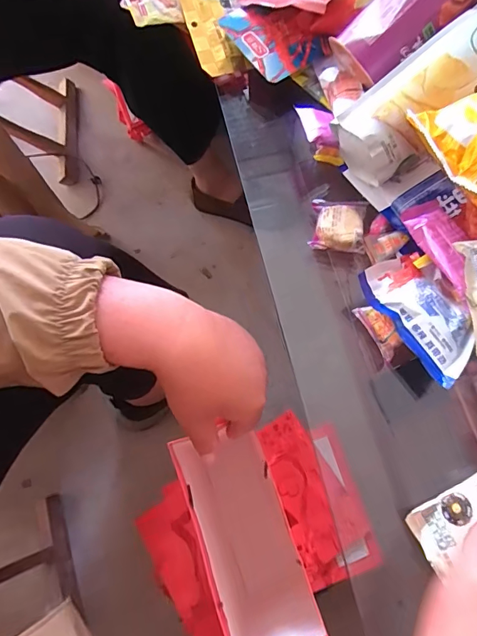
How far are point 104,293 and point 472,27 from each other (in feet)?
1.224

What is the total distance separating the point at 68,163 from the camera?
1018mm

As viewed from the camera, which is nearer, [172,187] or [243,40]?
[243,40]

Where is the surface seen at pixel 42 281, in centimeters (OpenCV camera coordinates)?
(-13.3, -2.7, 30.5)

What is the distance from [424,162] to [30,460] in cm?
81.5

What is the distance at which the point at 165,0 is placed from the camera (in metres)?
0.469

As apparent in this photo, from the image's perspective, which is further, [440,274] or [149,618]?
[149,618]

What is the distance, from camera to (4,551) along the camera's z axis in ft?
2.486

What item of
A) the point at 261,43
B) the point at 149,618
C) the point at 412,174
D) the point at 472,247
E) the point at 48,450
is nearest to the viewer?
the point at 472,247

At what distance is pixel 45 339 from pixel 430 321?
285 millimetres

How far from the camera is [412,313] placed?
1.113ft

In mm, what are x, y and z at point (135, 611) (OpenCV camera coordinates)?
(-161, 470, 770)

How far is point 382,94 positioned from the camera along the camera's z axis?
34.4 cm

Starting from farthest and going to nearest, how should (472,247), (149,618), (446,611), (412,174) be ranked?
(149,618) → (412,174) → (472,247) → (446,611)

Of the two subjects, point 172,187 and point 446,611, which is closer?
point 446,611

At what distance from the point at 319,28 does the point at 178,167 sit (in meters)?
0.617

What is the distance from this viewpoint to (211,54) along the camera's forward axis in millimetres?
466

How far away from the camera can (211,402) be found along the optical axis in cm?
33.9

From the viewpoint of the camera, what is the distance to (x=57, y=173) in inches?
39.98

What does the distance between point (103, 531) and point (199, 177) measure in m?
0.700

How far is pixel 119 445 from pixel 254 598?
1.224 ft

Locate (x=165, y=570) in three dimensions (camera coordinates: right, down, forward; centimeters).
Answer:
(-9.4, 33.6, 62.9)

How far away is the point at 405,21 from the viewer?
0.345 meters
